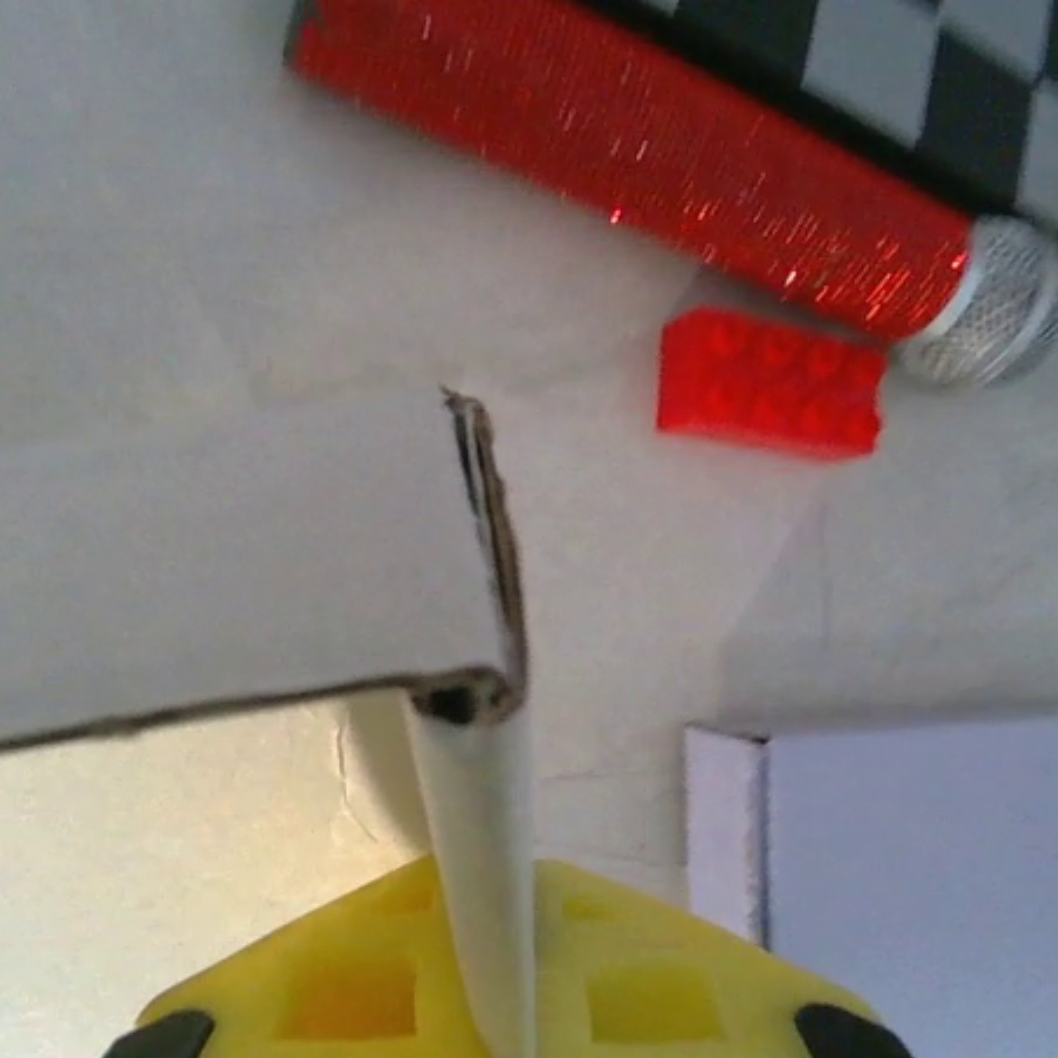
Which side edge, right or left, could the paper box located at (1019, 878) reach with the shorter sideways trip?
Options: right | left
-> right
Is it true that the paper box located at (1019, 878) is anywhere but the right half of the image?
Options: yes | no
-> no
Of the two sideways gaps around the red block located at (764, 385), is the gap to the left border the smaller one?
Options: yes | no
-> no
